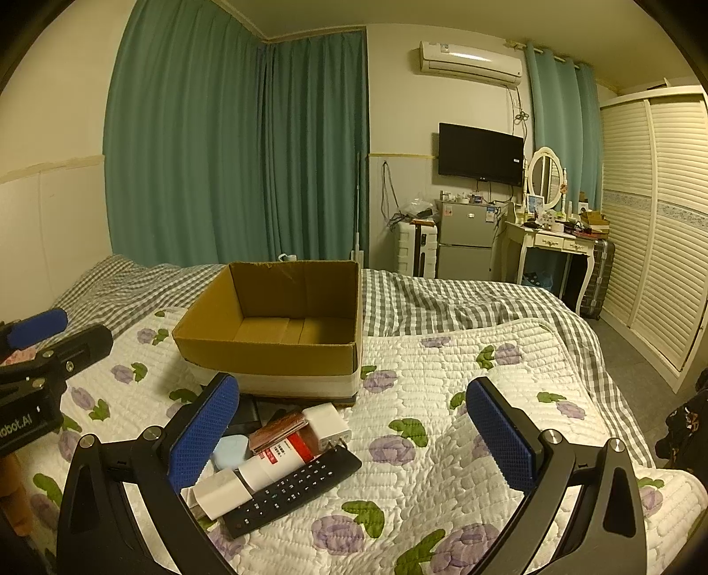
Which one is farther, camera-wise: the floral quilt at pixel (459, 388) or the light blue case at pixel (230, 450)? Return JSON.
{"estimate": "floral quilt"}
What depth would a depth sensor at the camera report for the open cardboard box at pixel (270, 354) in inches? Return JSON.
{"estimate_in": 10.5}
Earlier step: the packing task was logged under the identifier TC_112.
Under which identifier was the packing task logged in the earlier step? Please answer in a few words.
TC_112
Estimate how far the floral quilt at pixel (459, 388) lies from the black remote control at pixel (294, 492) in the physical scene. (in inches) Return JSON.
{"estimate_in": 9.5}
Range to the wall television at pixel (480, 154) in inches? Return JSON.
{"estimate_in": 70.1}
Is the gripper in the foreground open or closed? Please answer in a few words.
The gripper is open.
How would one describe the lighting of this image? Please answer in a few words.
Warm, somewhat dim indoor lighting.
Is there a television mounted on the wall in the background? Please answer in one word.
Yes
